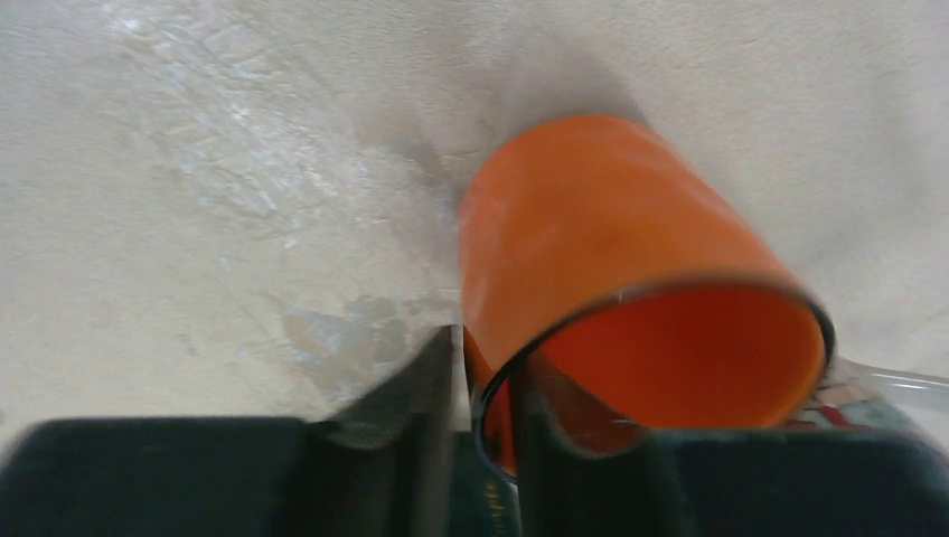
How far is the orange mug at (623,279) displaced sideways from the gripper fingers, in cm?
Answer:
right 3 cm
